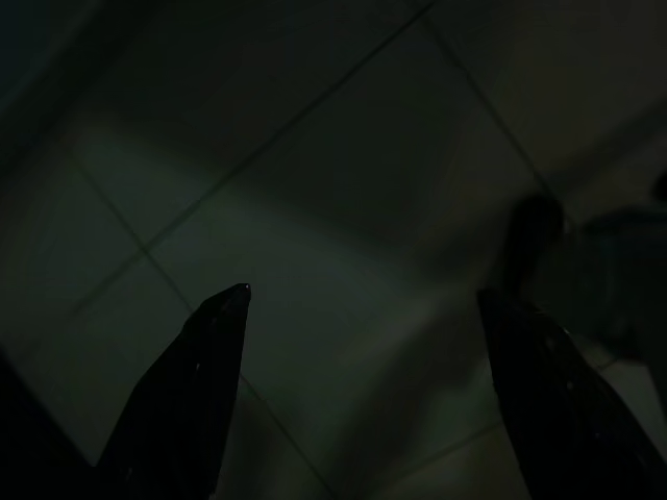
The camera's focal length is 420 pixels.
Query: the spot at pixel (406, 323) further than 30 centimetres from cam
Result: Yes.
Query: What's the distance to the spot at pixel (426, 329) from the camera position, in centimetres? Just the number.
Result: 56.2
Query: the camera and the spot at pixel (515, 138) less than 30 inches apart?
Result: Yes.
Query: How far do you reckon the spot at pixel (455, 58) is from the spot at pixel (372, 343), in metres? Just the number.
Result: 0.383
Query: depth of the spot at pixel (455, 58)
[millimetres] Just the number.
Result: 513
